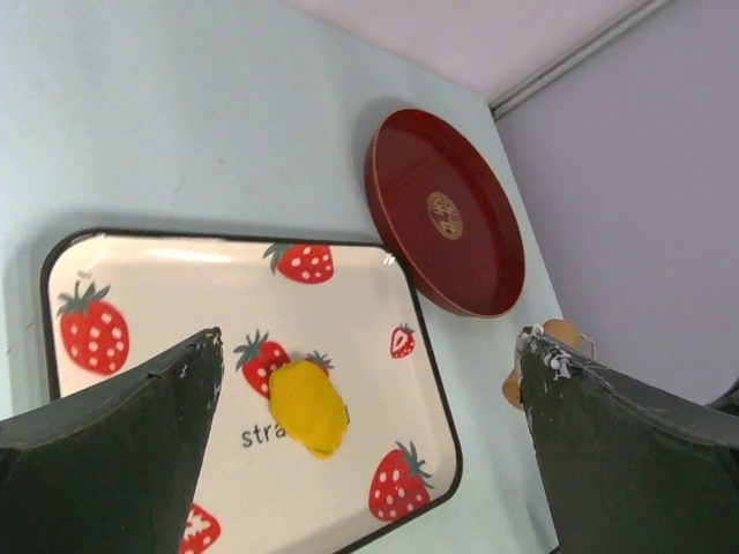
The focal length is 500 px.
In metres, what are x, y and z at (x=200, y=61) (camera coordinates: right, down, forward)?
(-0.163, -0.208, 0.478)

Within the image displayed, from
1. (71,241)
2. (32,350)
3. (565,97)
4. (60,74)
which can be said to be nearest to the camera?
(32,350)

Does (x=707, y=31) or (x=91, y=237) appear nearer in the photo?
(x=91, y=237)

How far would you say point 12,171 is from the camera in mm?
331

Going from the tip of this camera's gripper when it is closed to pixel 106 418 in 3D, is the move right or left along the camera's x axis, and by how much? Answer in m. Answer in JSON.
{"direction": "left", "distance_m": 0.045}

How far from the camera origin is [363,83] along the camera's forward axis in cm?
65.8

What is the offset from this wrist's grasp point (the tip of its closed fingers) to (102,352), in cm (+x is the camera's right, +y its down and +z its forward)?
(-17.5, 3.1, 17.8)

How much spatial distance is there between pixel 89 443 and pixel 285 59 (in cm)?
56.1

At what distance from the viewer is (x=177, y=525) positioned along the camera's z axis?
11.6cm

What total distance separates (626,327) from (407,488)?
53.9cm

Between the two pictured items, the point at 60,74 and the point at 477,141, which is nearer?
the point at 60,74

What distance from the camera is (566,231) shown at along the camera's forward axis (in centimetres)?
88.2

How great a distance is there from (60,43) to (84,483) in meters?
0.422

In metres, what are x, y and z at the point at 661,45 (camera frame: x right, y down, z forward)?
(0.460, -0.365, 0.773)

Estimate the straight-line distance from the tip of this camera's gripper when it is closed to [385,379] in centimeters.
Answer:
35.3

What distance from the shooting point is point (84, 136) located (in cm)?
37.4

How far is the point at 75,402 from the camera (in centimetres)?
9.2

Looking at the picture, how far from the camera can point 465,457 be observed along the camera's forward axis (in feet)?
1.758

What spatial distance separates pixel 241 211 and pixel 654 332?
2.224 ft

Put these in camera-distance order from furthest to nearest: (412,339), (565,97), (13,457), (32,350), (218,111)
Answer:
(565,97)
(412,339)
(218,111)
(32,350)
(13,457)

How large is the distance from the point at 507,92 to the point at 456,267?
460mm

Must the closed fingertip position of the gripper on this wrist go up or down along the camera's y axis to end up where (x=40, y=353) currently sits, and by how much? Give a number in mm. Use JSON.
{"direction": "down", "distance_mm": 28}

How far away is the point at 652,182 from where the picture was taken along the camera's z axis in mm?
784

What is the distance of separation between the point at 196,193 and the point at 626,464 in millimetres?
403

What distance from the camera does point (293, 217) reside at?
49.0cm

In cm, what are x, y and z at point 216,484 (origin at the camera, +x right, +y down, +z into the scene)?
(-10.7, 14.5, 34.7)

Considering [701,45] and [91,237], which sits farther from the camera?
[701,45]
